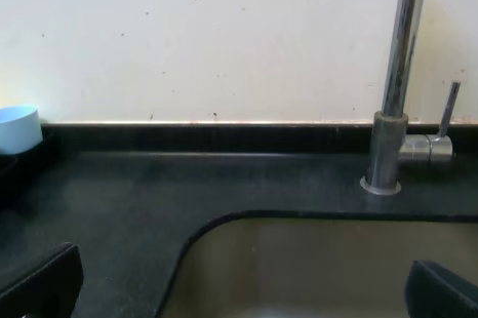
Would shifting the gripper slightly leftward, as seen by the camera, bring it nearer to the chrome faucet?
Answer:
No
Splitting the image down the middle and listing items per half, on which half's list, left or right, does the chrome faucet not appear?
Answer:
Left
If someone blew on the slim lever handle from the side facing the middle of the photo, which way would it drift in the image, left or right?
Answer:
Right
